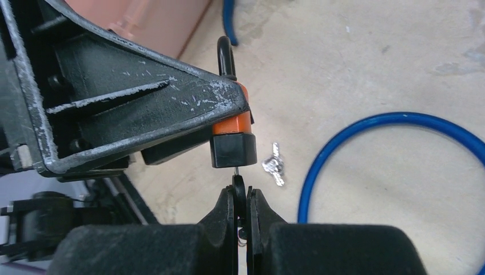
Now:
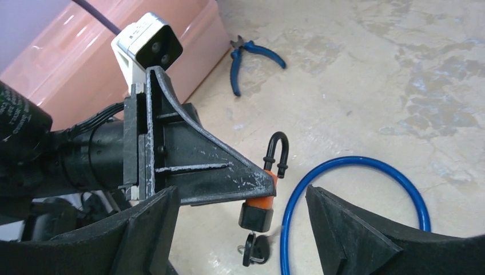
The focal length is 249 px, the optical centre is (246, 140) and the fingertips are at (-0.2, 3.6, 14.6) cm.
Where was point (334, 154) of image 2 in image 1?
[365, 111]
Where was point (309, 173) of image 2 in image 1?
[331, 140]
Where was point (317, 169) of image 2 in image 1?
[342, 134]
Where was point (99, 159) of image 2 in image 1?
out of view
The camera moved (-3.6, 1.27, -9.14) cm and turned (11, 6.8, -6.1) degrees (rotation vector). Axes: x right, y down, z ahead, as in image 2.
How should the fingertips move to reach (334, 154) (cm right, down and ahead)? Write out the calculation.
In image 1: (365, 111)
Lens distortion: small
With the camera's turn undone = (365, 111) rotated by (-11, -6.8, 6.1) degrees = (330, 170)
Shift in y = 170 - 154 = 16 px
Pixels from centre = 170 - 140 = 30 px
Depth = (focal length * move down - pixels from centre * move ahead) / shift = (249 * 1.27 - 30 * (-9.14)) / 16 = (316.23 - (-274.2)) / 16 = 590.43 / 16 = 36.9 cm
Right of the camera = (x - centre x) * depth / focal length = (334 - 246) * 36.9 / 249 = 13.0 cm
Down from the camera = (y - centre y) * depth / focal length = (154 - 140) * 36.9 / 249 = 2.1 cm
Offset = (right, down, depth) - fingertips = (13.0, 2.1, 36.9) - (-0.2, 3.6, 14.6) = (13.2, -1.5, 22.3) cm
Between the fingers? no
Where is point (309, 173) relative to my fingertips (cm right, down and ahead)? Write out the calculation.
In image 1: (331, 140)
Lens distortion: small
With the camera's turn undone = (331, 140) rotated by (-11, -6.8, 6.1) degrees = (298, 195)
Shift in y = 195 - 173 = 22 px
Pixels from centre = 195 - 140 = 55 px
Depth = (focal length * move down - pixels from centre * move ahead) / shift = (249 * 1.27 - 55 * (-9.14)) / 22 = (316.23 - (-502.7)) / 22 = 818.93 / 22 = 37.2 cm
Right of the camera = (x - centre x) * depth / focal length = (309 - 246) * 37.2 / 249 = 9.4 cm
Down from the camera = (y - centre y) * depth / focal length = (173 - 140) * 37.2 / 249 = 4.9 cm
Offset = (right, down, depth) - fingertips = (9.4, 4.9, 37.2) - (-0.2, 3.6, 14.6) = (9.6, 1.3, 22.6) cm
Between the fingers? no
